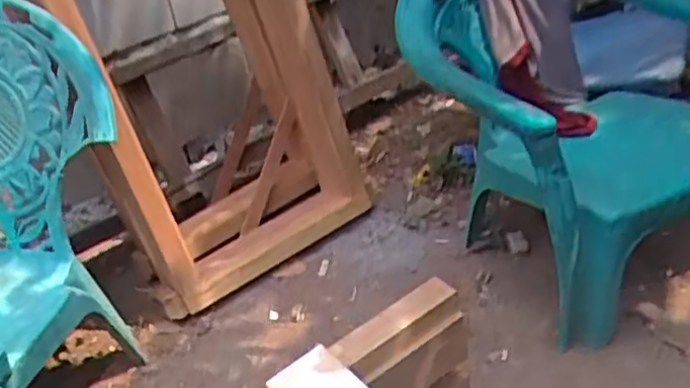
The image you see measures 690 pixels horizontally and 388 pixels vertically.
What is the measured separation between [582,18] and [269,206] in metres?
0.774

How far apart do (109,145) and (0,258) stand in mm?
300

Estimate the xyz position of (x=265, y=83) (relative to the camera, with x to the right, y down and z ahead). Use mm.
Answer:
(-174, -238, 1535)

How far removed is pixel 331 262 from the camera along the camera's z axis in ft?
4.736

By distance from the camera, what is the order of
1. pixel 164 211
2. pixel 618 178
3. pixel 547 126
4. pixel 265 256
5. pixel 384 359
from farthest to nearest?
pixel 265 256, pixel 164 211, pixel 618 178, pixel 547 126, pixel 384 359

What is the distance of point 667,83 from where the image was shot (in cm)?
137.8

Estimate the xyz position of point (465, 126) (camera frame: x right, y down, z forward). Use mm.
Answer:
(289, -161, 1713)

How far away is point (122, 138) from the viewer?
116.4cm

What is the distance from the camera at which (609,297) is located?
1150mm

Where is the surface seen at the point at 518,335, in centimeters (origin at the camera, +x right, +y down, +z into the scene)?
(30.4, 25.0, 122.4)

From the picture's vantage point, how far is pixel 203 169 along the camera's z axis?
1646 millimetres

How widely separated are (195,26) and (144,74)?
0.154 meters

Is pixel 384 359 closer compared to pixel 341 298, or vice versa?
pixel 384 359

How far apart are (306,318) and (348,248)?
0.673 feet

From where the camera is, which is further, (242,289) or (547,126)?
(242,289)

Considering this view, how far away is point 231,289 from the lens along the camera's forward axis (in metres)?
1.340

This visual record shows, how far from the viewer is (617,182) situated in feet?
3.612

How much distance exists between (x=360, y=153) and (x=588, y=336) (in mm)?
744

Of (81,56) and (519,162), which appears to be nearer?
(81,56)

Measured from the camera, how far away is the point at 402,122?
1762mm

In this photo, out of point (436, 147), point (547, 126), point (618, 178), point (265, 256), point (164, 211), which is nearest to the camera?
point (547, 126)

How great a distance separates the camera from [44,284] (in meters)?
1.153

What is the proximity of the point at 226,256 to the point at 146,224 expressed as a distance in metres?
0.199
